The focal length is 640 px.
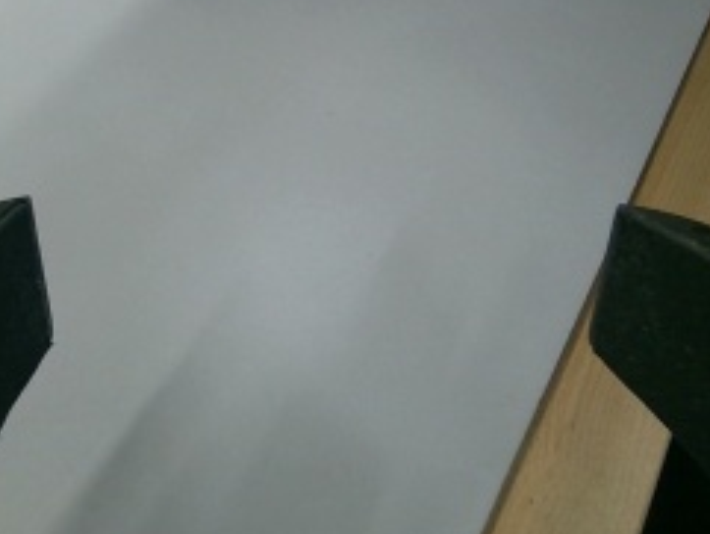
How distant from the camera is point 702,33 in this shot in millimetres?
231

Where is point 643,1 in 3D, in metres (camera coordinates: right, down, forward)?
(0.098, -0.092, 0.230)

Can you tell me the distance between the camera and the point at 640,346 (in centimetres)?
9.6

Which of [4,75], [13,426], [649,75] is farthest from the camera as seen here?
[649,75]

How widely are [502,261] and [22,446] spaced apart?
11.7cm

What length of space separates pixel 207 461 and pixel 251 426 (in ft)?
0.037

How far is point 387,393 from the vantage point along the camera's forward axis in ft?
0.460

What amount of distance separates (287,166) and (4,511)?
10.3cm

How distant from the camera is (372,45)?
0.199 m

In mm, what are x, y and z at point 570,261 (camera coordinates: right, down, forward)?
(53, -2, 167)

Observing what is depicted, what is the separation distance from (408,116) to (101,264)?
9.5 cm

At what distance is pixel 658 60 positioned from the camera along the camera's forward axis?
21.5 cm

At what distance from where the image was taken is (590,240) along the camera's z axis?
17.2 cm

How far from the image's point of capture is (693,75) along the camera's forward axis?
0.230m

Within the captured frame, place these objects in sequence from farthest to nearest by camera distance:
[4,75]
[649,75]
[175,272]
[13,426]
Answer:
1. [649,75]
2. [4,75]
3. [175,272]
4. [13,426]

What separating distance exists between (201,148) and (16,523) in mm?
99

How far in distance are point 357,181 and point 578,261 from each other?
0.193 feet

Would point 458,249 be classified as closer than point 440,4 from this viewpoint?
Yes

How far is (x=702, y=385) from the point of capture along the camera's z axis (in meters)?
0.085

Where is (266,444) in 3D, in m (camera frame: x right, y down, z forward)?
(-0.018, 0.036, 0.130)

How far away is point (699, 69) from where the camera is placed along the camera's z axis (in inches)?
9.14

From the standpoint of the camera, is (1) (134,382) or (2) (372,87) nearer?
(1) (134,382)

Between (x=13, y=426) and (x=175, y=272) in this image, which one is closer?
(x=13, y=426)
